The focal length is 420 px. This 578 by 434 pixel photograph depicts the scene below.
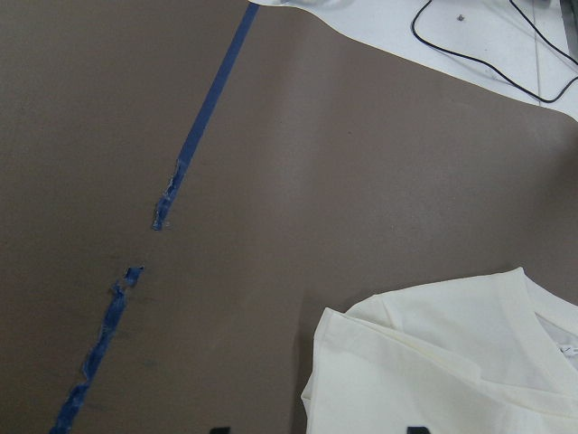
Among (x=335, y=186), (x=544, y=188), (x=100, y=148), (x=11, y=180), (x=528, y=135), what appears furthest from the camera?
(x=528, y=135)

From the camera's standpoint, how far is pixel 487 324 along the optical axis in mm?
317

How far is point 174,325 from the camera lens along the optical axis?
267 millimetres

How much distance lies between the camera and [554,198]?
38.8 centimetres

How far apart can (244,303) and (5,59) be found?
26.3cm

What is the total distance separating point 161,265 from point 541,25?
73.9cm

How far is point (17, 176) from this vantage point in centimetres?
28.5

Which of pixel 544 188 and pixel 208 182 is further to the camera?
pixel 544 188

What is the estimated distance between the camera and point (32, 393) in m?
0.23

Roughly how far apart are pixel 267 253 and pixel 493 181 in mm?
223

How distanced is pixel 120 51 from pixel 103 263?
186mm

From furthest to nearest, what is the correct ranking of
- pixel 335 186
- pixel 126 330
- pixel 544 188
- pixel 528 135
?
pixel 528 135
pixel 544 188
pixel 335 186
pixel 126 330

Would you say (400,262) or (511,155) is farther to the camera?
(511,155)

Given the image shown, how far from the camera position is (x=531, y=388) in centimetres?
30.3

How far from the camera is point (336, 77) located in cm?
39.2

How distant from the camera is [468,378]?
0.30 meters

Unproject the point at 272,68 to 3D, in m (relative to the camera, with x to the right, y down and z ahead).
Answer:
(-0.015, -0.136, 0.379)

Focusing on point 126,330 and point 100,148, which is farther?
point 100,148

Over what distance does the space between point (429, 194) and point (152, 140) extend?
230 mm

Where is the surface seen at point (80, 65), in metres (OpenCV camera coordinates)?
(-0.166, -0.123, 0.334)

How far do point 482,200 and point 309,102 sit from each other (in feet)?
0.57

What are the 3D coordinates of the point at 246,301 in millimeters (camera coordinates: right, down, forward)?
(-29, 55, 284)

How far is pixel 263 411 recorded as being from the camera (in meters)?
0.26
